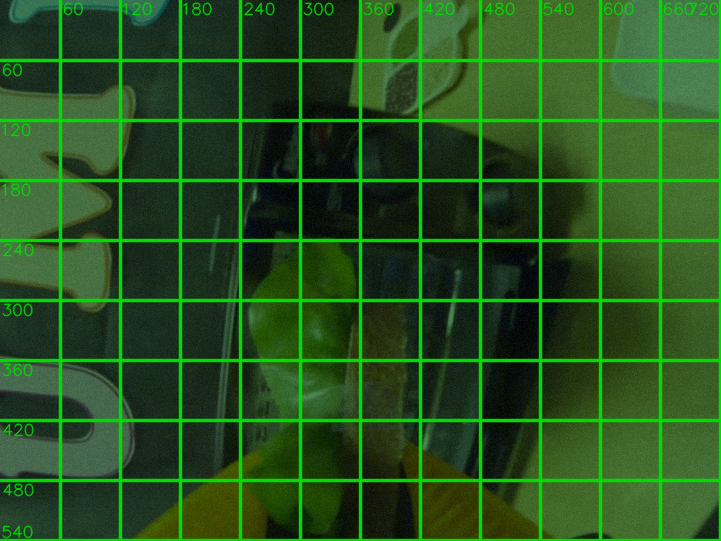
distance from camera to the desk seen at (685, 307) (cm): 17.8
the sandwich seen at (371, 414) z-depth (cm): 11.5
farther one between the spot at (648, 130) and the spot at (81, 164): spot at (81, 164)
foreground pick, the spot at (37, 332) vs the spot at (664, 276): spot at (664, 276)
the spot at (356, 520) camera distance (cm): 10.3
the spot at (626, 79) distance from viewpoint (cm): 16.3
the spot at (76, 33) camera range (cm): 48.5
